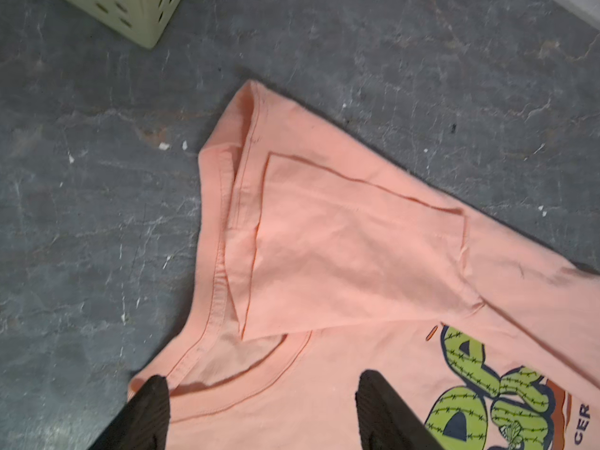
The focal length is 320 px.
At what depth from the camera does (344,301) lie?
263mm

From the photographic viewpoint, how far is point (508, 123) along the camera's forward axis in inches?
13.25

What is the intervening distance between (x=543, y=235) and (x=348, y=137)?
23.8 cm

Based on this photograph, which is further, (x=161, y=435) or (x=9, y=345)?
(x=9, y=345)

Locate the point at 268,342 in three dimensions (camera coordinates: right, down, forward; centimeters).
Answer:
(-2.4, 8.2, 24.0)

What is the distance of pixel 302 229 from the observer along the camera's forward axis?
0.816ft

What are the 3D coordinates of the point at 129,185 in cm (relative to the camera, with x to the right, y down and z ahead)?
(-11.6, -2.5, 20.5)

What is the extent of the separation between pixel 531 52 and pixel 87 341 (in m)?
0.469

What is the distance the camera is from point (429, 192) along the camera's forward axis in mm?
292

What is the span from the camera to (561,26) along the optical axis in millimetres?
369

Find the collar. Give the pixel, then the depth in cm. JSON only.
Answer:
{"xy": [243, 388], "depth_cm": 23.2}

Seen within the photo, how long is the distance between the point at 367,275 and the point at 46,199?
9.40 inches

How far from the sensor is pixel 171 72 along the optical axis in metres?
0.216

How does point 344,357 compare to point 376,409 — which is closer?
point 376,409

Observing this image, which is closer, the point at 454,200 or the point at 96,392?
the point at 96,392

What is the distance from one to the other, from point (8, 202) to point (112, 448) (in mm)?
194

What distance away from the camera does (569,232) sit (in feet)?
1.198

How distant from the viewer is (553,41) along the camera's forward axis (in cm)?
36.4
